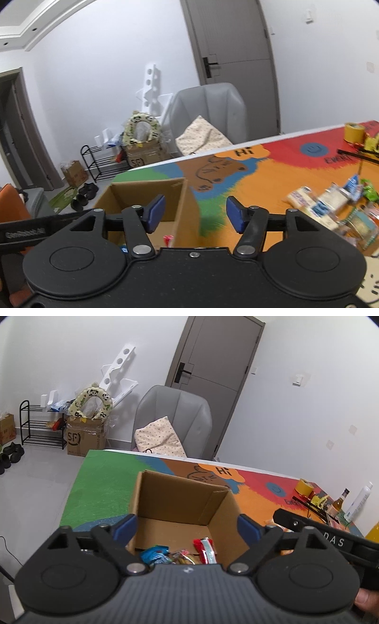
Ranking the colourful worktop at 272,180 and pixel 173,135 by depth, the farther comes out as pixel 173,135.
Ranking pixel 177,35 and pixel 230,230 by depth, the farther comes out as pixel 177,35.
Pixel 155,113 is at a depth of 1.9 m.
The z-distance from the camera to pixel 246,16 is 1.4 m.
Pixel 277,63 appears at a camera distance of 1.6 m.
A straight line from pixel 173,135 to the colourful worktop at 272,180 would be 0.8 m long.
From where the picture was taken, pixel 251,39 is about 1.6 m away.
